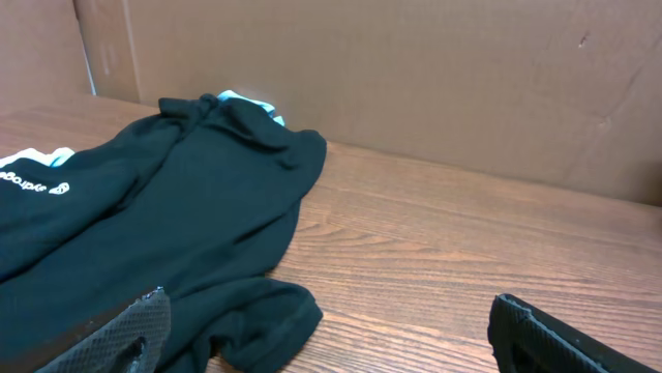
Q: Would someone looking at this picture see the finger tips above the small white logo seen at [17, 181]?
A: no
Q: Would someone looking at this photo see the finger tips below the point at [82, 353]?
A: no
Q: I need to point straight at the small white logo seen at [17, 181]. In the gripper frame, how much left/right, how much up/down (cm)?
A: left by 32.8 / down by 7.5
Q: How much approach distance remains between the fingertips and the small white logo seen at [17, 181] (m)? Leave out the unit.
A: 0.242
